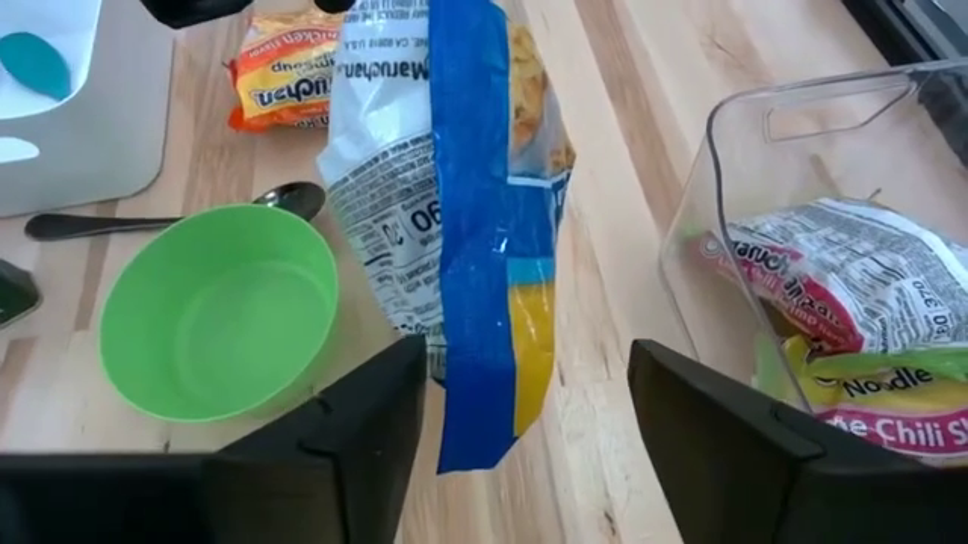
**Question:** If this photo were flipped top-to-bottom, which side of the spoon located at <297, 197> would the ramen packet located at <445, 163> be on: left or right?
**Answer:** right

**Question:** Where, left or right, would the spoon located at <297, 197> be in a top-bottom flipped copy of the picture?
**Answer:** left

